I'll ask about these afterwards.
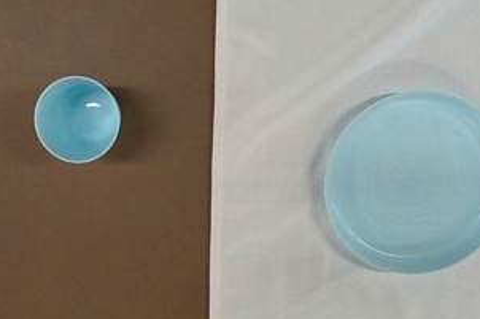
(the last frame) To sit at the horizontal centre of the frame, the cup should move right.
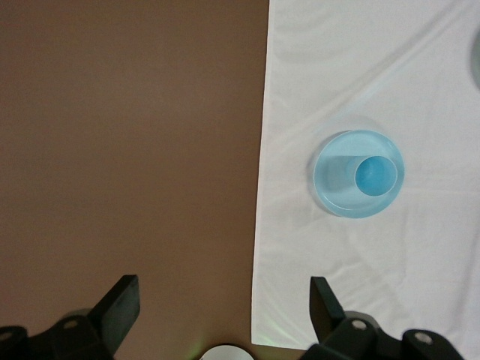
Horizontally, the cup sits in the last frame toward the right.
